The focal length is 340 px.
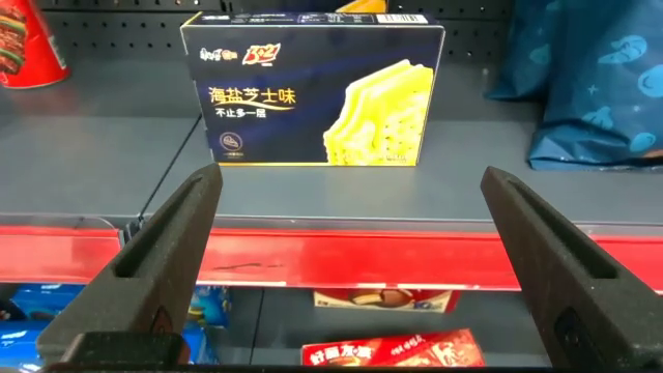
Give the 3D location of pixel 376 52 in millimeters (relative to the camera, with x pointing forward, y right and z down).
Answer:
(217, 30, -87)

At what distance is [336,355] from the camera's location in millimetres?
467

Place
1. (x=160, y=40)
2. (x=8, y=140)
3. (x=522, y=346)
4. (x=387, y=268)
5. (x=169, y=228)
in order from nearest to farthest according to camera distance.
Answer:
(x=169, y=228) → (x=387, y=268) → (x=8, y=140) → (x=160, y=40) → (x=522, y=346)

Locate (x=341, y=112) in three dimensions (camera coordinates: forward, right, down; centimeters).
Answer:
(24.5, 0.8, -5.4)

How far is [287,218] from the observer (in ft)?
0.756

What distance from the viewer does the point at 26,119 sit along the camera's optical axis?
0.332m

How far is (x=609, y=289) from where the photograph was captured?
0.072m

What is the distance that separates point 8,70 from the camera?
36.5cm

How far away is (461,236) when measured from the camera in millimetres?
223

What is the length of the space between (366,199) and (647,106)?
211mm

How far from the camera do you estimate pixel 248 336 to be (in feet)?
1.975

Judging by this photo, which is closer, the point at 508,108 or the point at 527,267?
the point at 527,267

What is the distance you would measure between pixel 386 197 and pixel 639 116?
191mm

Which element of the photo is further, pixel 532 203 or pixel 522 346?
pixel 522 346

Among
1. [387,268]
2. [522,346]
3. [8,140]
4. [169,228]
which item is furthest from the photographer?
[522,346]

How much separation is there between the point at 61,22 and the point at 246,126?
37.0cm

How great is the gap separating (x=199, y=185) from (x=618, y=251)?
26.5cm

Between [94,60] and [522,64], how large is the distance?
53.4cm

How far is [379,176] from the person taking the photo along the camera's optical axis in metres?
0.266

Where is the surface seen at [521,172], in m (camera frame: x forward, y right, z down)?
(0.270, 0.155, -0.011)

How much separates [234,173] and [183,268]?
0.186 m

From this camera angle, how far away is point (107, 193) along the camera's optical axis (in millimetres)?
251

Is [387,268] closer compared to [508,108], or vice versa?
[387,268]
